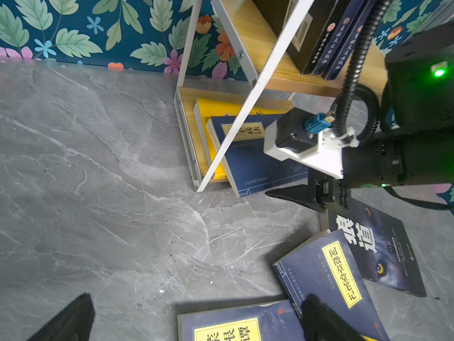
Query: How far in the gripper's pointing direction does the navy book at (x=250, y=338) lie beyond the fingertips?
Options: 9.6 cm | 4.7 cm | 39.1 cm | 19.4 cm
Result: 9.6 cm
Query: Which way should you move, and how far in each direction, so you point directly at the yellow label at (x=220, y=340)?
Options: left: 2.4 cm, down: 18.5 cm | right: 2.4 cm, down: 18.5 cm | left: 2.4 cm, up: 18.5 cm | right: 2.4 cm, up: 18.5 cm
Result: right: 2.4 cm, down: 18.5 cm
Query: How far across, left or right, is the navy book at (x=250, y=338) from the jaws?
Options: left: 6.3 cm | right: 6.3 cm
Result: right: 6.3 cm
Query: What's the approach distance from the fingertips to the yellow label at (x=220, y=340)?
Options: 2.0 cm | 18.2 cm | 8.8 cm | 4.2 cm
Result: 8.8 cm
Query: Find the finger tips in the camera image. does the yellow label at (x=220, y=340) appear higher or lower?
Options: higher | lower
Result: lower
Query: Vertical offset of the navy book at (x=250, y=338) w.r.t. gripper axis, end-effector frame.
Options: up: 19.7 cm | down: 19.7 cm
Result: down: 19.7 cm
